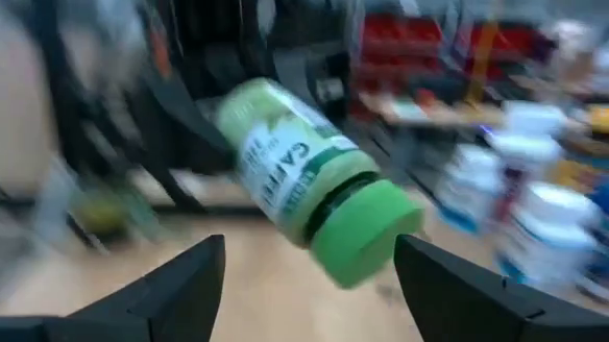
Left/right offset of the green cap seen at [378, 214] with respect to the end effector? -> 24 mm right
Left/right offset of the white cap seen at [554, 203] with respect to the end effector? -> 195 mm right
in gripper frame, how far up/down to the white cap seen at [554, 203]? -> 41 mm down
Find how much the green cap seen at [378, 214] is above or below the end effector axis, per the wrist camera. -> 7 mm up
